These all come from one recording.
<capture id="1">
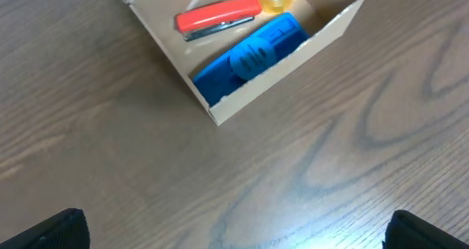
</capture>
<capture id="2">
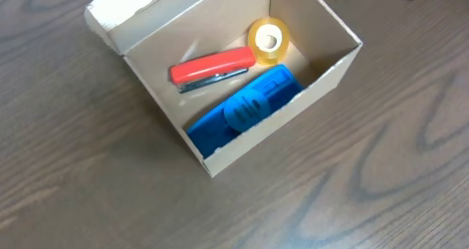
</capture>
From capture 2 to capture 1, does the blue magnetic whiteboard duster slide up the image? yes
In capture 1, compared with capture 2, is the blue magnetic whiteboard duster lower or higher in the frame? higher
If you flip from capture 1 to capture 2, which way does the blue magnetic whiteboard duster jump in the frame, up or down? down
